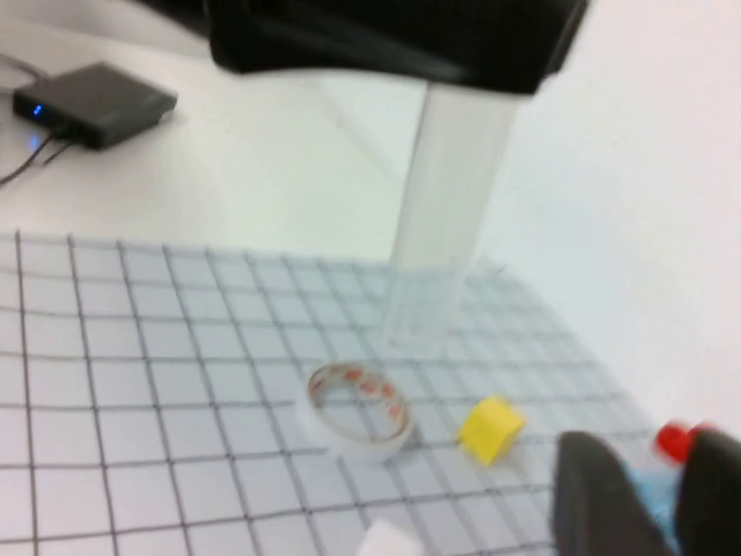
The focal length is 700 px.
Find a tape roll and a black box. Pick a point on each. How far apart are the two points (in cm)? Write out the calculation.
Tape roll: pixel (356, 409), depth ~ 54.7 cm
Black box: pixel (97, 102), depth ~ 77.7 cm
Gap across the image ~ 41.4 cm
Depth gap = 77.7 - 54.7 = 23.0 cm
Total distance = sqrt(gap across the image**2 + depth gap**2) = sqrt(41.4**2 + 23.0**2) = 47.4 cm
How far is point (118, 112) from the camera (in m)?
0.775
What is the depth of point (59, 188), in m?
0.653
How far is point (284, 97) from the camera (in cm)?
108.8
